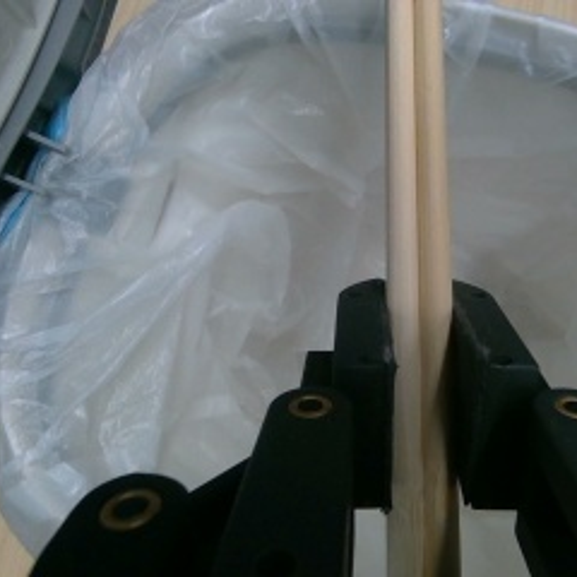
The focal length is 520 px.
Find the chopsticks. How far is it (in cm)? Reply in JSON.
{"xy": [414, 181], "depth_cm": 10.2}
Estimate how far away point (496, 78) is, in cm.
16.9
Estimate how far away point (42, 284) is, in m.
0.15
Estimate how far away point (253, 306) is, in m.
0.24
